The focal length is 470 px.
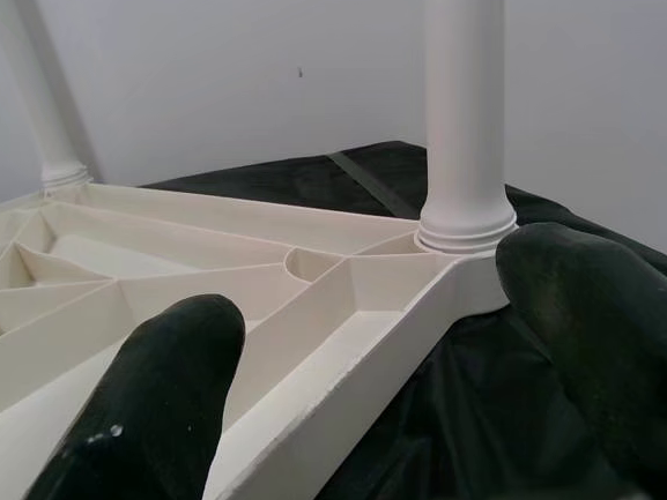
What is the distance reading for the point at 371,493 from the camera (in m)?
0.159

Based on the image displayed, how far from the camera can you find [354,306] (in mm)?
247

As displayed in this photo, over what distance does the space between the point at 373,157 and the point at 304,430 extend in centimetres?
49.3

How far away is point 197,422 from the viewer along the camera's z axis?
7.6 cm

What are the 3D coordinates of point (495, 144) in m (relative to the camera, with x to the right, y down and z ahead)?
(0.073, -0.048, 0.213)

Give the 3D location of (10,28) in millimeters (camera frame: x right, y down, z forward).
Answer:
(-336, -231, 480)

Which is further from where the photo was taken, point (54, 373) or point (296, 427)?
point (54, 373)

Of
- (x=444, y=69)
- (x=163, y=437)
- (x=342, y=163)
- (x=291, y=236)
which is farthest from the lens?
(x=342, y=163)

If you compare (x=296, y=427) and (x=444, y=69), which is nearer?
(x=296, y=427)

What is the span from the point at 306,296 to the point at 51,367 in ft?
0.478

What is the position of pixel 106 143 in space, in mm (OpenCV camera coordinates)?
(-283, -133, 578)

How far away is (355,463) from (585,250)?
12.6 centimetres

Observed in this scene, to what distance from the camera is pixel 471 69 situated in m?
0.201

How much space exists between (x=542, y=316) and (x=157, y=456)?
2.72 inches

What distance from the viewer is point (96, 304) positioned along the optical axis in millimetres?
257

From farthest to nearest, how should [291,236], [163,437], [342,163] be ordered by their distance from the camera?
[342,163] → [291,236] → [163,437]

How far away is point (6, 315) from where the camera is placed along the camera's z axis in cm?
28.6

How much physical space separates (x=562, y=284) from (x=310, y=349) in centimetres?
15.7

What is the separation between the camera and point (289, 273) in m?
0.240

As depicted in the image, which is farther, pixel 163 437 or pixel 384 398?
pixel 384 398

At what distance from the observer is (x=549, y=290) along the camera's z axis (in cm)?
8.5

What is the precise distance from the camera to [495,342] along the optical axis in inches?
8.68

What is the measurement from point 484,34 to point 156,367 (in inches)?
7.36
